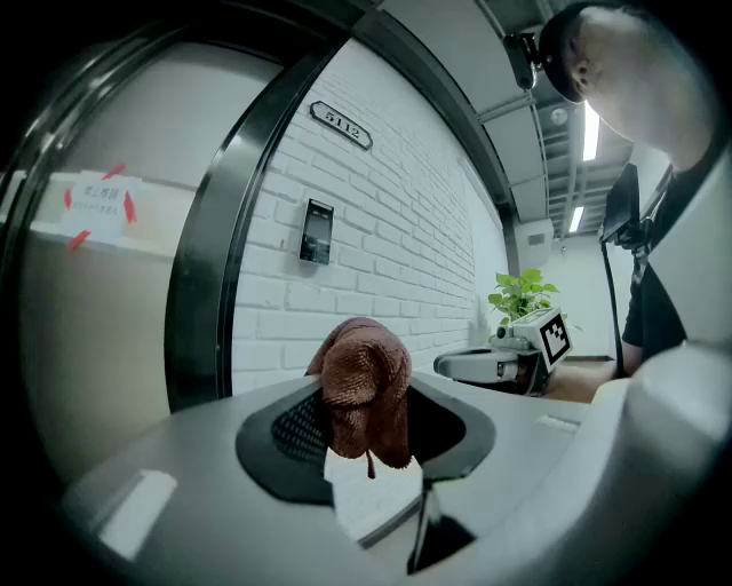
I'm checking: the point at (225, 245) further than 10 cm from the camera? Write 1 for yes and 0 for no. 1
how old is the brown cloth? I can't tell the cloth's age from a photo.
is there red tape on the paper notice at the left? Yes, the notice has red tape around it.
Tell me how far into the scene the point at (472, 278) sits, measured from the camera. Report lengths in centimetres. 116.1
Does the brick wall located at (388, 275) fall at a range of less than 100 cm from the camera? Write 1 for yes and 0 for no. 1
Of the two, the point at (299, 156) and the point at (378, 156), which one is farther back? point at (378, 156)
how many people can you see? There is one person in view.
